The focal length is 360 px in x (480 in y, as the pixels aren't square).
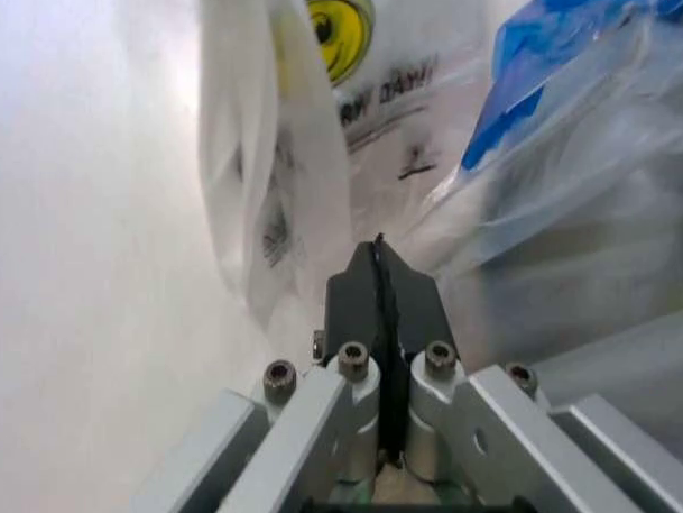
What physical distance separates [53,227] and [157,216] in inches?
3.09

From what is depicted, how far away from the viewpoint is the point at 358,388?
3.43 inches

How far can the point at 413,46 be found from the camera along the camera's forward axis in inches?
13.85

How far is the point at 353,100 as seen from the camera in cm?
36.1

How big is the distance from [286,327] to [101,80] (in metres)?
0.27

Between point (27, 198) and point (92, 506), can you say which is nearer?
point (27, 198)

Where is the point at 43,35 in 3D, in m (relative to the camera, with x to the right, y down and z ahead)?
(-0.212, -0.118, 0.260)

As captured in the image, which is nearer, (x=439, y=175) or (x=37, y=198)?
(x=37, y=198)

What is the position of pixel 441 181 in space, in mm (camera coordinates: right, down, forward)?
(114, -64, 414)

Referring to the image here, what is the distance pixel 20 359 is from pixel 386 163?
1.219 feet

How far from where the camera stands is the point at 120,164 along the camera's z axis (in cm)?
31.1

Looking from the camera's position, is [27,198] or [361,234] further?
[361,234]

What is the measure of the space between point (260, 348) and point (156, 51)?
268 millimetres

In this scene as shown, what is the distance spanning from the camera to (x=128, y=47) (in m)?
0.29

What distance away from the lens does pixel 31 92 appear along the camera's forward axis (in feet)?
0.88

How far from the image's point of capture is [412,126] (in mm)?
386

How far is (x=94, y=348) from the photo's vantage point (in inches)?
13.78

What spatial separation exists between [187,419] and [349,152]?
0.992ft

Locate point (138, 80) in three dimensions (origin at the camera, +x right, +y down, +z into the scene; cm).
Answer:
(-16.5, -10.7, 29.8)

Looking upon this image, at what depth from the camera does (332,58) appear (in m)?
0.34

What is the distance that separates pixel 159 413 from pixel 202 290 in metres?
0.12
